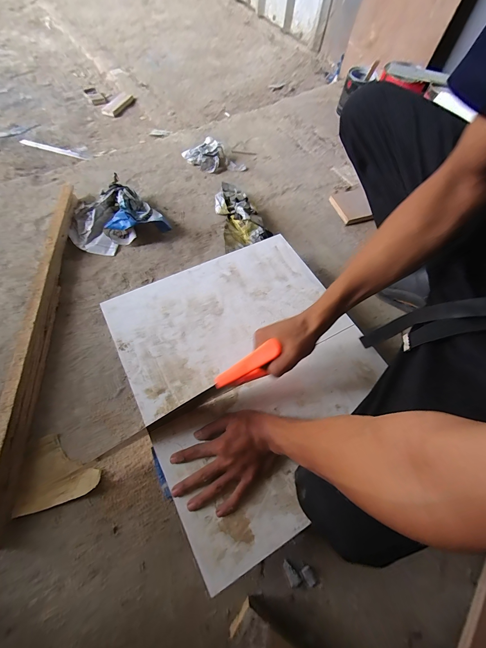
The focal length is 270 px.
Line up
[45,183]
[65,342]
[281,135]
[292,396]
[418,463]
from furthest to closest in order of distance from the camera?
[281,135]
[45,183]
[65,342]
[292,396]
[418,463]

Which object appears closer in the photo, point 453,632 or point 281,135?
point 453,632

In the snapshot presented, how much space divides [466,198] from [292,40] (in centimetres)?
190.4

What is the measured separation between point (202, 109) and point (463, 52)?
3.216 feet

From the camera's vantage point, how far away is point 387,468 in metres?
0.190

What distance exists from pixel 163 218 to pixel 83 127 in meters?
0.643

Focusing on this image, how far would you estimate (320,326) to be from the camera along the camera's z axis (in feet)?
1.181

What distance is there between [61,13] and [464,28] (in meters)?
1.908

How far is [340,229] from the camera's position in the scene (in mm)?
788

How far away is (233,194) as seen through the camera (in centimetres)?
77.5

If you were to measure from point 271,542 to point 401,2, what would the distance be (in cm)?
169.2

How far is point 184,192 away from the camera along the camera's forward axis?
2.667ft

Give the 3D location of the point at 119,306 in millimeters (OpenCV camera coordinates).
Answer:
(-241, -34, 524)

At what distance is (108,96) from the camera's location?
1102mm

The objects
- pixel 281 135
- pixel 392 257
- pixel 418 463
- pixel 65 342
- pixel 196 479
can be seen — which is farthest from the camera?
pixel 281 135

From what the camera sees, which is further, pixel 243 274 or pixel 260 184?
pixel 260 184

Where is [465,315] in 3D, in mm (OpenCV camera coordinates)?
(289, -10, 349)

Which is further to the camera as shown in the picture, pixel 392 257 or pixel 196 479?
pixel 196 479

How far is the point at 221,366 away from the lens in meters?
0.481

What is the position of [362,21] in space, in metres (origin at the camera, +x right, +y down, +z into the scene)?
(0.487, -1.229, 1.092)

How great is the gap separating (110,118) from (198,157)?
0.487m

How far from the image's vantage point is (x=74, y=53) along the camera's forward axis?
1256 mm

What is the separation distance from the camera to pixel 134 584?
1.337 ft
